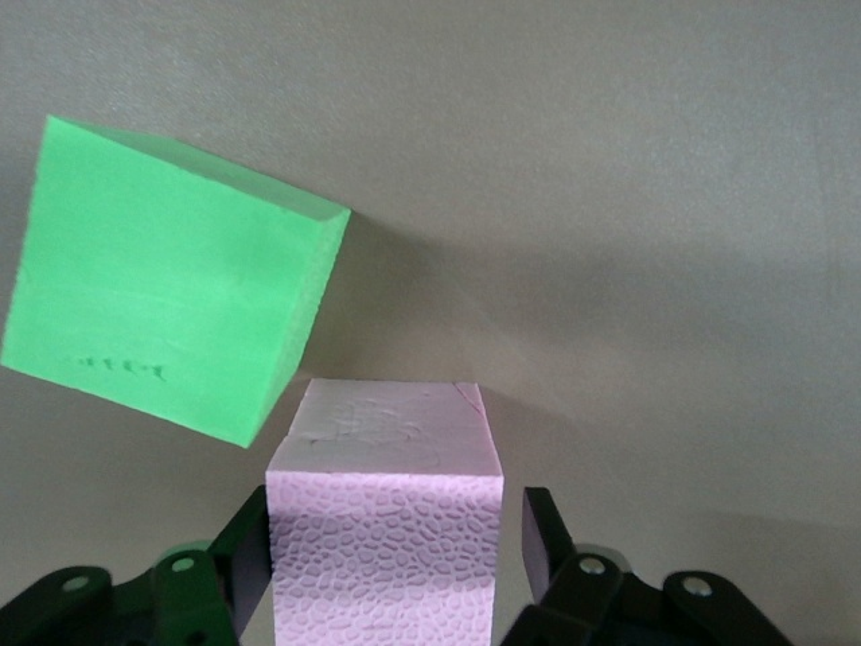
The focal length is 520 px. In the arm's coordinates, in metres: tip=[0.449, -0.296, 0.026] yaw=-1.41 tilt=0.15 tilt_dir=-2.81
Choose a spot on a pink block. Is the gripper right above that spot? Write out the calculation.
Pink block: at (382, 498)
Going straight down, the gripper lands at: (402, 525)
Error right in the picture ~ -0.002 m
Error up in the picture ~ 0.029 m
Picture right, in the arm's axes = (cos(yaw), sin(yaw)) = (cos(-1.41), sin(-1.41)) = (0.160, -0.987)
Picture up, in the arm's axes = (-sin(yaw), cos(yaw)) = (0.987, 0.160)
Move = error right * picture right + error up * picture up = -0.002 * (0.160, -0.987) + 0.029 * (0.987, 0.160) = (0.028, 0.007) m
Target = tip + move = (0.449, -0.296) + (0.028, 0.007) = (0.477, -0.289) m
Distance to move = sqrt(0.028**2 + 0.007**2) = 0.029 m
Lined up (within 0.02 m)? 0.029 >= 0.02, so no
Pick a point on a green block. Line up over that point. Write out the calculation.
Green block: at (167, 316)
Going straight down, the gripper lands at: (402, 525)
Error right in the picture ~ -0.050 m
Error up in the picture ~ 0.074 m
Picture right, in the arm's axes = (cos(yaw), sin(yaw)) = (cos(-1.41), sin(-1.41)) = (0.160, -0.987)
Picture up, in the arm's axes = (-sin(yaw), cos(yaw)) = (0.987, 0.160)
Move = error right * picture right + error up * picture up = -0.050 * (0.160, -0.987) + 0.074 * (0.987, 0.160) = (0.065, 0.061) m
Target = tip + move = (0.449, -0.296) + (0.065, 0.061) = (0.514, -0.235) m
Distance to move = sqrt(0.065**2 + 0.061**2) = 0.089 m
Lined up before the move (within 0.02 m)? 0.089 >= 0.02, so no
